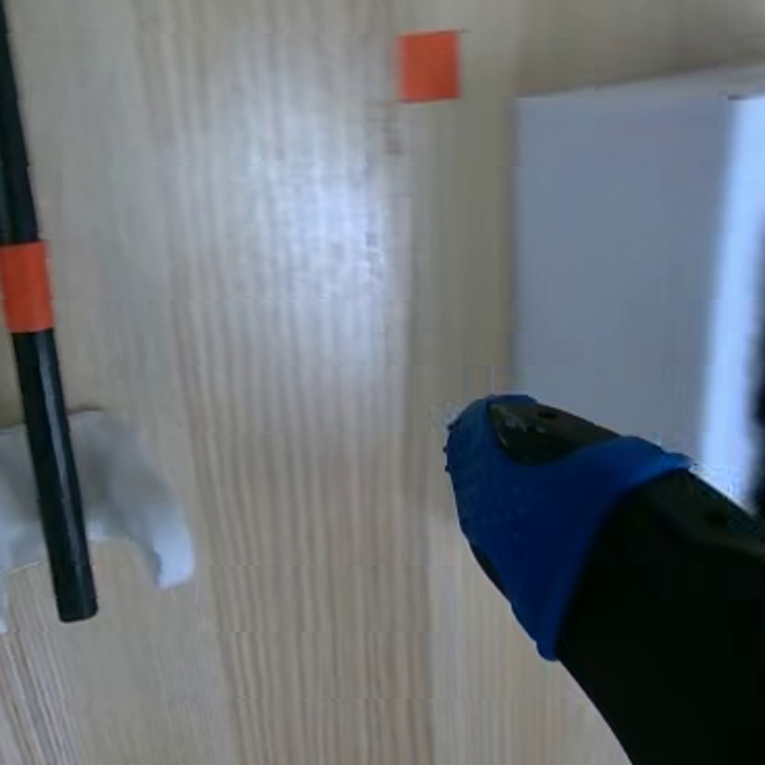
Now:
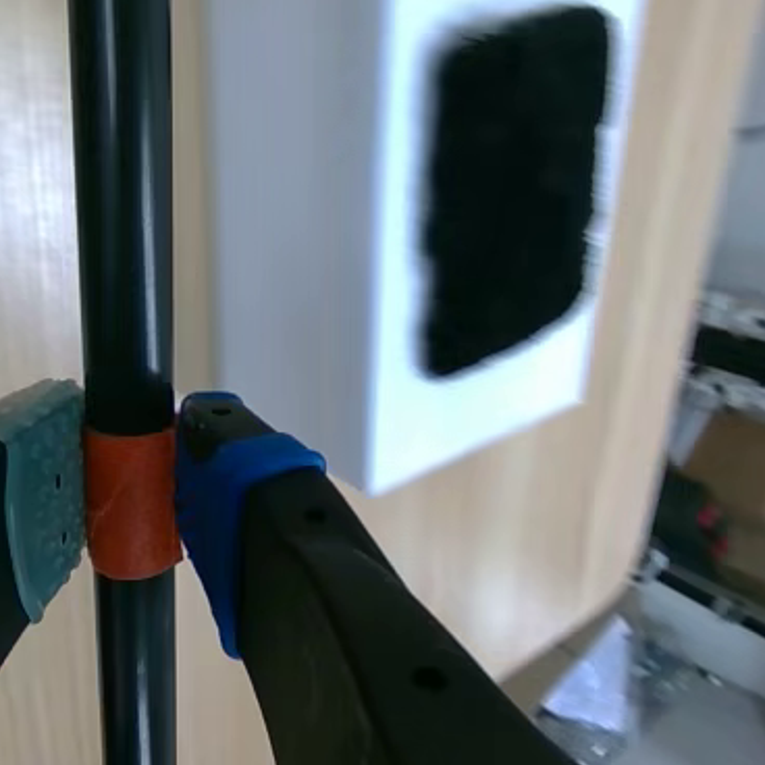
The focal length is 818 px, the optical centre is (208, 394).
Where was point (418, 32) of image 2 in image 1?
[761, 204]
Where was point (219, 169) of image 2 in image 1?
[523, 310]
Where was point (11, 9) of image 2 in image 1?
[330, 186]
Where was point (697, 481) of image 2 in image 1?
out of view
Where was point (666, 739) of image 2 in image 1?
out of view
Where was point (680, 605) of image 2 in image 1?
out of view
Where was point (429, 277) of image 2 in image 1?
[762, 445]
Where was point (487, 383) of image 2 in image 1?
out of view
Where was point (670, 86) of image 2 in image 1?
out of view
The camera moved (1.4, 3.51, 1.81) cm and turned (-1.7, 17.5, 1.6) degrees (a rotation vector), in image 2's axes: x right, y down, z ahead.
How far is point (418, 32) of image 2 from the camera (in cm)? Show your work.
In image 1: (761, 204)
Lens distortion: too large to triangulate
Depth by eye ~ 19.4 cm
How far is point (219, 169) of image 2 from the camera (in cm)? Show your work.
In image 1: (523, 310)
Lens distortion: small
Without the rotation = (523, 310) rotated by (1.7, -17.5, -1.6) degrees = (257, 287)
Shift in y = 287 - 169 = 118 px
Pixels from centre = 287 - 394 = -107 px
Depth = (focal length * move down - pixels from centre * move ahead) / shift = (818 * 3.51 - (-107) * 1.81) / 118 = (2871.18 - (-193.67)) / 118 = 3064.85 / 118 = 26.0 cm
